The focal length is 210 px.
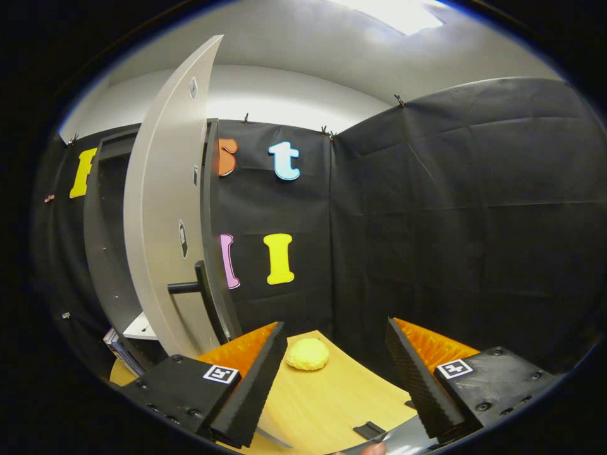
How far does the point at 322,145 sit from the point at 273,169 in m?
0.377

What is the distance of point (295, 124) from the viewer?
1.083 m

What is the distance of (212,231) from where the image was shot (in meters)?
0.407

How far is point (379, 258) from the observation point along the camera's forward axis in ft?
2.689

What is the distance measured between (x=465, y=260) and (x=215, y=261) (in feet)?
2.232

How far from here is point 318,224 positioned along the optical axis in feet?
3.680

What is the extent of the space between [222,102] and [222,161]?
50.3 cm

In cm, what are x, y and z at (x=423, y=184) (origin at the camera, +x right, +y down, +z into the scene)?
(41.2, -17.7, 60.5)

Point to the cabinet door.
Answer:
[164, 208]

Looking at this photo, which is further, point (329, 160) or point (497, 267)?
point (329, 160)

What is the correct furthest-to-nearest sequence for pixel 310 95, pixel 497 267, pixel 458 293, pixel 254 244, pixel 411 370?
pixel 310 95
pixel 254 244
pixel 458 293
pixel 497 267
pixel 411 370

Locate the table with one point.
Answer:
(318, 404)

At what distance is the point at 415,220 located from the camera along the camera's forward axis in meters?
0.646

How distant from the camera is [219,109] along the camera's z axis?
2.964 feet

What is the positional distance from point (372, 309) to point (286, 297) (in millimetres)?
454

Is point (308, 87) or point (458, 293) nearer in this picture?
point (458, 293)

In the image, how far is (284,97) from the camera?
110.3cm

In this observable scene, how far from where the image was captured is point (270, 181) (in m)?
0.989

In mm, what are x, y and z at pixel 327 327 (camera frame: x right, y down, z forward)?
(135, 722, 1140)

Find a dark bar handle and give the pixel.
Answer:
(205, 296)
